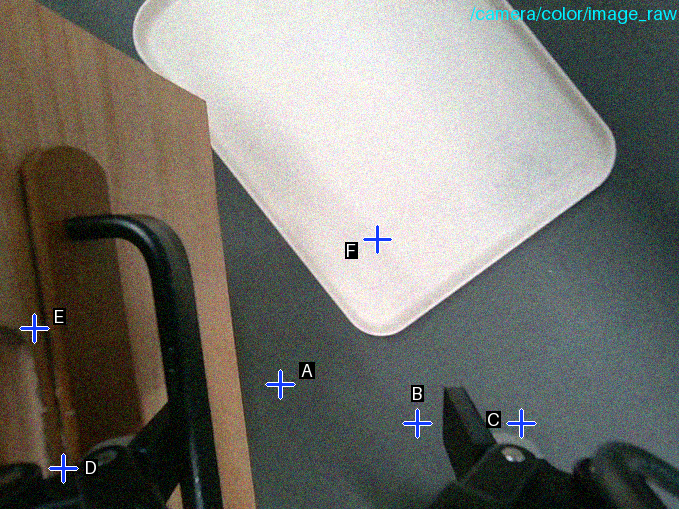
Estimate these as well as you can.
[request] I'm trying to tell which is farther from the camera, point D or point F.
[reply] Point F is the farther one.
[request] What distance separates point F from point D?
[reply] Roughly 29.3 centimetres in a straight line.
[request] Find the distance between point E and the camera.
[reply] It's about 11.5 centimetres away.
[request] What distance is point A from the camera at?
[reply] About 41.4 centimetres.
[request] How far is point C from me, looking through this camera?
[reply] It's about 38.0 centimetres away.
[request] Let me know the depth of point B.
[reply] Its depth is about 39.6 centimetres.
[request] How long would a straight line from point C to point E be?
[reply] Straight line: 39.2 centimetres.
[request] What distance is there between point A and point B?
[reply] Roughly 14.1 centimetres in a straight line.
